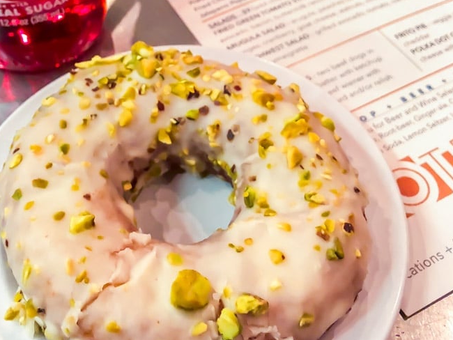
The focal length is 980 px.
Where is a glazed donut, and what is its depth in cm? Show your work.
Pixel: (157, 280)
Opposite edges: (5, 161), (362, 283)
Apparent span = sqrt((362 - 5)^2 + (283 - 161)^2) = 377 px
Real span: about 10.6 cm
Distance from the camera = focal length * real span / apparent span = 980 * 10.6 / 377 = 27.6 cm
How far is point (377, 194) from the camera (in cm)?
30.4
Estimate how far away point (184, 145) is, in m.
0.306
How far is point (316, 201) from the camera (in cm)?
27.7
